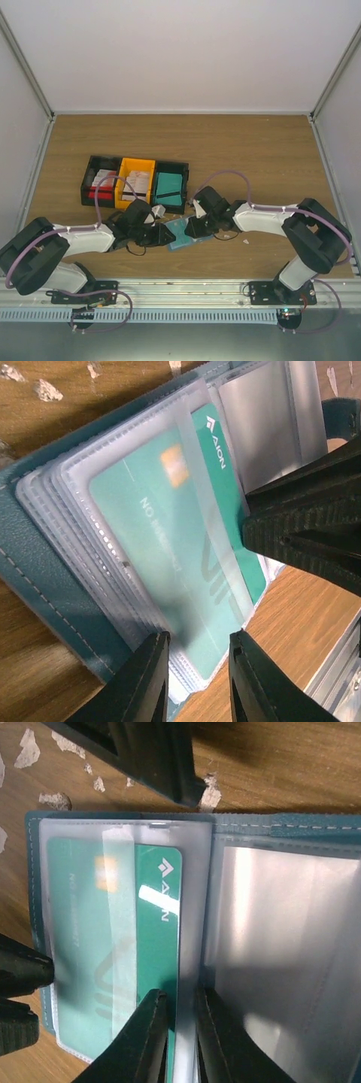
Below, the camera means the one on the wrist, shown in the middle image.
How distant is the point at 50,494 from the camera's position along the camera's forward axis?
0.07 metres

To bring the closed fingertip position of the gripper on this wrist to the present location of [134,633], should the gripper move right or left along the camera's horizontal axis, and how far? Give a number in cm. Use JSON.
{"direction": "left", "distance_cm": 1.9}

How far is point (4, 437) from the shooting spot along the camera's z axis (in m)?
0.07

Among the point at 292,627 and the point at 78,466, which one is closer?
the point at 78,466

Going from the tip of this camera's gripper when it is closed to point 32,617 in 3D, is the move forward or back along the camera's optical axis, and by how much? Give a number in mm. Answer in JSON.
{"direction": "back", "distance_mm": 17}

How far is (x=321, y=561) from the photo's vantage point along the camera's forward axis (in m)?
0.11

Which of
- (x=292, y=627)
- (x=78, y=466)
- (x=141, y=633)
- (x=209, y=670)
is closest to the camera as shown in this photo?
(x=78, y=466)

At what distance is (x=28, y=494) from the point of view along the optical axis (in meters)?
0.06

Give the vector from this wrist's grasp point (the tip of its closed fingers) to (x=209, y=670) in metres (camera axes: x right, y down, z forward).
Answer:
(0.005, 0.014, 0.016)

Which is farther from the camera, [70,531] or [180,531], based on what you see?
[180,531]

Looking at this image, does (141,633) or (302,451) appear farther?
(302,451)

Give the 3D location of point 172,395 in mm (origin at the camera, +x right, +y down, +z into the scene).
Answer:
(-2, -42, 84)

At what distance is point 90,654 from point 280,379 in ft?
0.40

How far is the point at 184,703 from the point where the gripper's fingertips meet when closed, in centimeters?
3.6

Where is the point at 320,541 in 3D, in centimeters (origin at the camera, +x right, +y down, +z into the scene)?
(6.4, 0.0, 13.2)

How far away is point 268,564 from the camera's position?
0.14 meters

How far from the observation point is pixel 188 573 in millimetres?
97

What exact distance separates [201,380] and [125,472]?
4.3cm

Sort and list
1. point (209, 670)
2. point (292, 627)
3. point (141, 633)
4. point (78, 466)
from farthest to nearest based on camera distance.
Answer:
point (292, 627)
point (209, 670)
point (141, 633)
point (78, 466)

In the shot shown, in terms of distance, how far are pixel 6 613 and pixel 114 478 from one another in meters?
0.04

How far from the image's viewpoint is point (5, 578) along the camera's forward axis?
0.07 m

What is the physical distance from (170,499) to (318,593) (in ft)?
0.55

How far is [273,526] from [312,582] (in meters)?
0.11

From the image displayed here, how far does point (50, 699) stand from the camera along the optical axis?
8.3cm

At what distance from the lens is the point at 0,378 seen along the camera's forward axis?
6.7 centimetres

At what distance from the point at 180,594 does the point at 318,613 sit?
0.16m

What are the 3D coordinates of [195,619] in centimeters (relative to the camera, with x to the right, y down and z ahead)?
(0.5, 2.7, 10.2)
